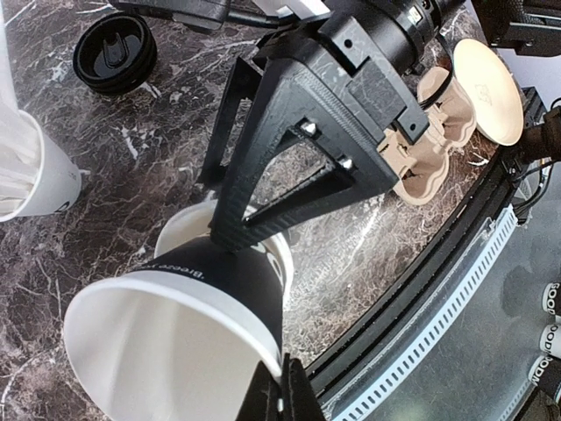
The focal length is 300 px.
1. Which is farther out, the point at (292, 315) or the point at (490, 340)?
the point at (490, 340)
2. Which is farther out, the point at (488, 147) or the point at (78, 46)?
the point at (488, 147)
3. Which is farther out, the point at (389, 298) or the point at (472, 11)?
the point at (472, 11)
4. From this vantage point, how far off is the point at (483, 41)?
44.2 cm
